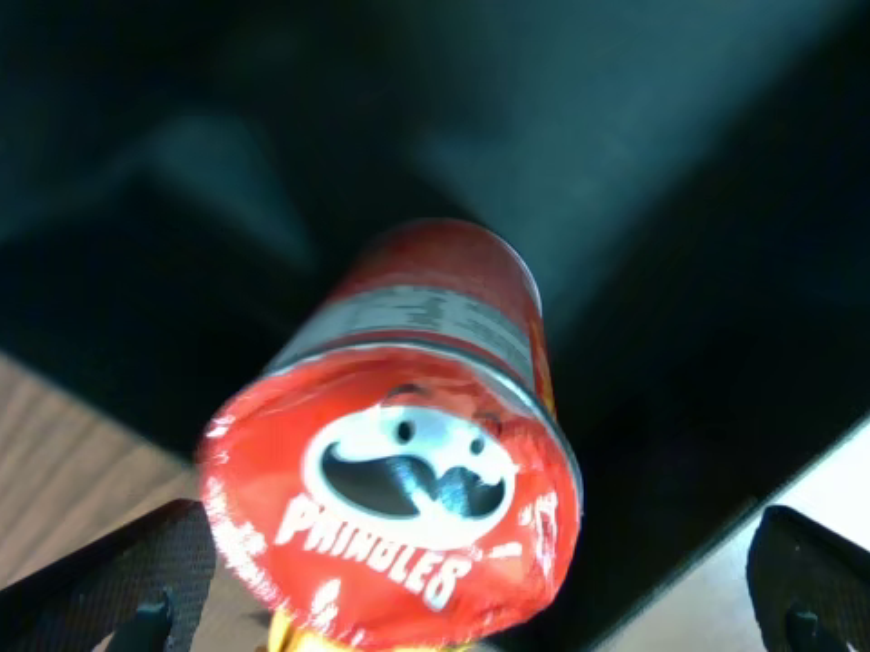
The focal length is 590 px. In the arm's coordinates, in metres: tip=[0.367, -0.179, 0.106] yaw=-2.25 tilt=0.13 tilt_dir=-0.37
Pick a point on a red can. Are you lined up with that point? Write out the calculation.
Red can: at (392, 477)
Where the gripper would land: (472, 500)
Gap right in the image ~ -0.014 m
Gap up in the image ~ 0.004 m
Image right, in the arm's axes = (cos(yaw), sin(yaw)) = (cos(-2.25), sin(-2.25)) = (-0.628, -0.778)
Image up, in the arm's axes = (-sin(yaw), cos(yaw)) = (0.778, -0.628)
Move = gap right * image right + gap up * image up = -0.014 * (-0.628, -0.778) + 0.004 * (0.778, -0.628) = (0.012, 0.008) m
New position = tip + move = (0.367, -0.179) + (0.012, 0.008) = (0.379, -0.171) m
Length of the move = sqrt(0.012**2 + 0.008**2) = 0.014 m
Lined up (within 0.02 m)? 0.014 < 0.02, so yes
